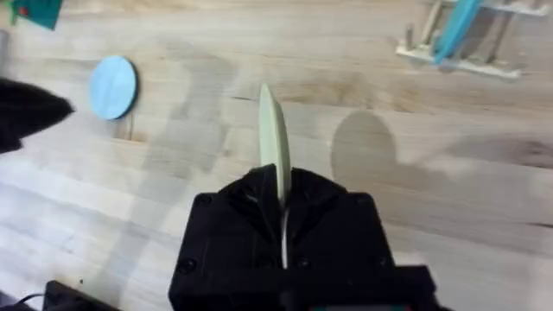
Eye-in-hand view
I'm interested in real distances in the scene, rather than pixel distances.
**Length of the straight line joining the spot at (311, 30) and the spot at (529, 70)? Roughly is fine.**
Estimated: 0.25 m.

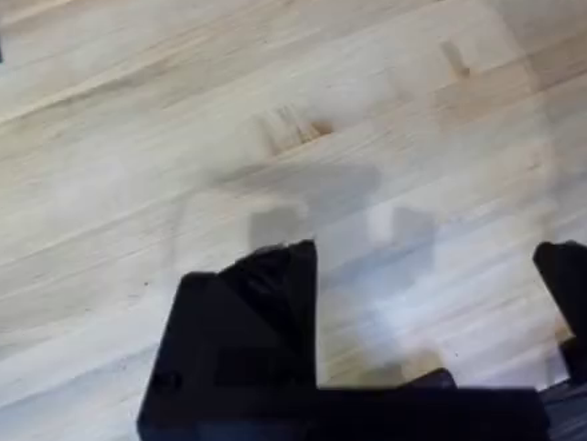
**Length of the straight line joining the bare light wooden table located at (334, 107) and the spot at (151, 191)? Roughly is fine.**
Estimated: 0.22 m.

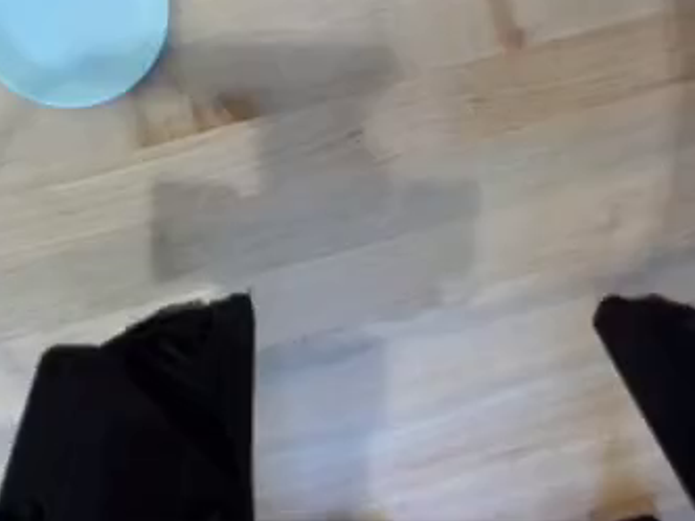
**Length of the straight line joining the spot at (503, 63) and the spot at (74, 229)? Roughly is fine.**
Estimated: 0.28 m.

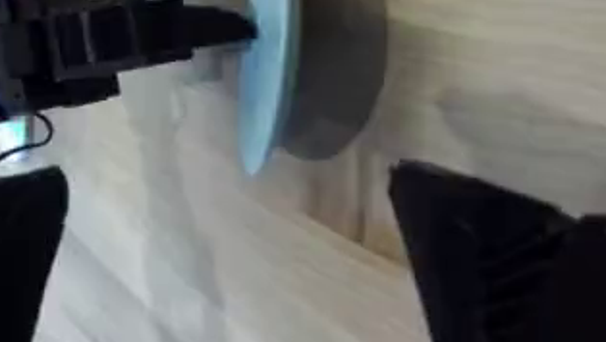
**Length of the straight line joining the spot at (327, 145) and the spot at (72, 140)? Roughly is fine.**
Estimated: 0.34 m.

